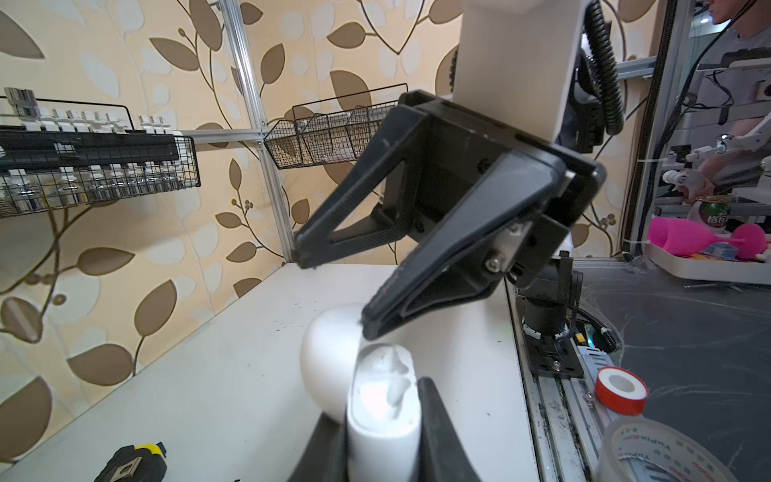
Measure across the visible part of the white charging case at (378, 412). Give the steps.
Physical size ~ 2.0 cm
Edge pixels: (345, 412), (421, 412)
Apparent size = 421 - 345 = 76 px
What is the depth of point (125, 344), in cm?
54.2
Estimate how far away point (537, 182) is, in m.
0.093
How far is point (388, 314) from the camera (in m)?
0.089
